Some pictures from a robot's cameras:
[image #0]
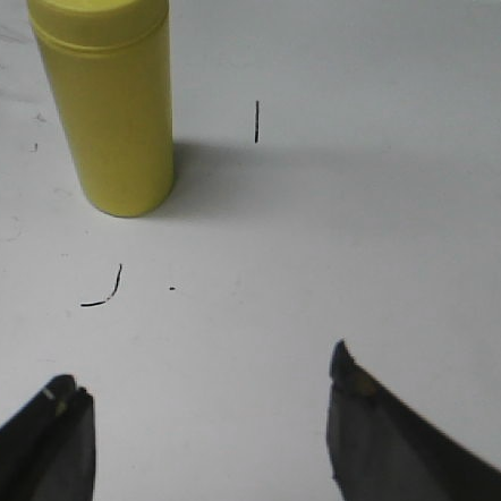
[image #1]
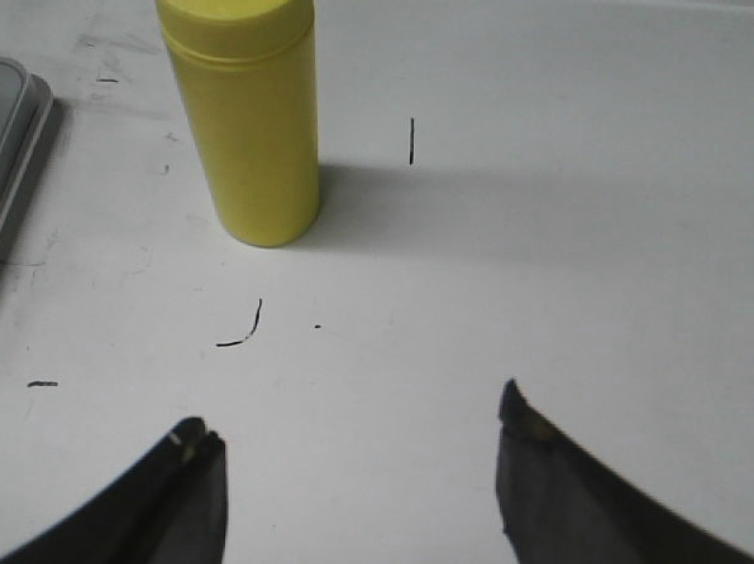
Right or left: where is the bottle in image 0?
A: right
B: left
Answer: B
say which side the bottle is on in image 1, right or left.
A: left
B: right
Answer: A
